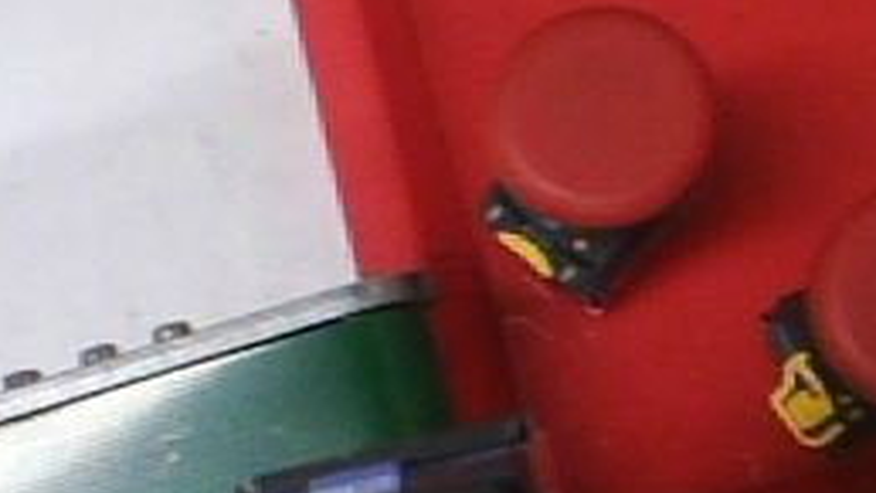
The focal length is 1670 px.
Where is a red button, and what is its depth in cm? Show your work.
Location: (606, 103)
Edges: (494, 117), (714, 117)
Size in the image = 714 - 494 = 220 px
Actual size ≈ 3.5 cm
Distance = focal length · actual size / size in the image = 1670 · 3.5 / 220 = 26.6 cm
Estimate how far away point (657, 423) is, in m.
0.331
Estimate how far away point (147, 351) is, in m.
0.283
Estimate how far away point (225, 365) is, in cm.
28.0
